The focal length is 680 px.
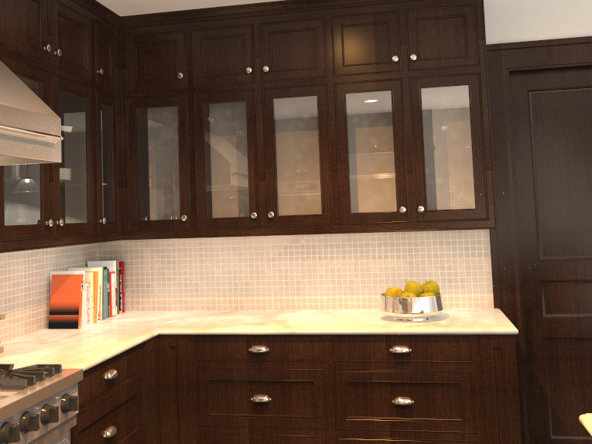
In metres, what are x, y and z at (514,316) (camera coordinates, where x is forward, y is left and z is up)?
(3.71, -1.15, -0.50)

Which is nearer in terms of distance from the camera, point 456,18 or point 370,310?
point 456,18

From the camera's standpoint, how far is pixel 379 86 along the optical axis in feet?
11.5

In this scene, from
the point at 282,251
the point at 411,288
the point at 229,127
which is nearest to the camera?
the point at 411,288

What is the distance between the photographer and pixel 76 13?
10.7 ft

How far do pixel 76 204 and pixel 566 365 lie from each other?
2681mm

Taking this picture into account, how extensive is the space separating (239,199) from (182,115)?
0.57 m

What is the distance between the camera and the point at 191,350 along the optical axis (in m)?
3.39

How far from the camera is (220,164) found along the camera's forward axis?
3669mm

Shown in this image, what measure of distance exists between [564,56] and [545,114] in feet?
1.06

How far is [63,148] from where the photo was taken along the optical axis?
3146mm

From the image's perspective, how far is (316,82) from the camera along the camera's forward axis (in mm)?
3569

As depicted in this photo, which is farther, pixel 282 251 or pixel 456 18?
pixel 282 251

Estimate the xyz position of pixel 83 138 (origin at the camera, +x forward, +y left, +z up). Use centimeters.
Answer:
(334, 105, 42)

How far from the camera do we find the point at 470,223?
3452 mm

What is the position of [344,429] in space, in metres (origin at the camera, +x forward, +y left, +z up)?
(3.27, -0.22, -0.96)

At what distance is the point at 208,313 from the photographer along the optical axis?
3.87 meters

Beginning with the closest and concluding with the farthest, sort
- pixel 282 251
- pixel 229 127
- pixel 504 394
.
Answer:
1. pixel 504 394
2. pixel 229 127
3. pixel 282 251

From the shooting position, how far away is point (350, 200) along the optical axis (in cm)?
355

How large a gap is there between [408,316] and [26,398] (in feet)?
5.91

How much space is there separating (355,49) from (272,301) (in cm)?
148

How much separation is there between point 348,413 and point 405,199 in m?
1.07

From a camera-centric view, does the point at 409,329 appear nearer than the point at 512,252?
Yes
